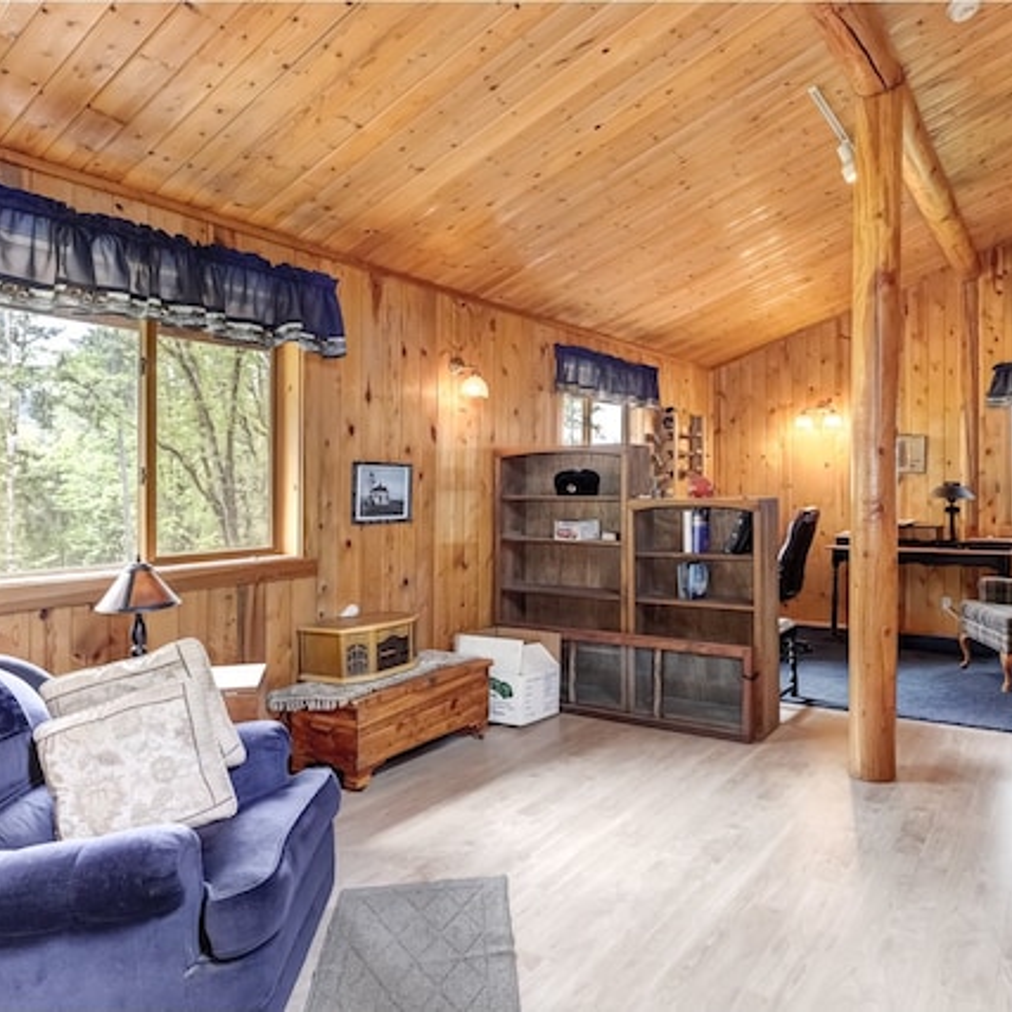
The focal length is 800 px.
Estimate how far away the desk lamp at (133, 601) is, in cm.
277.0
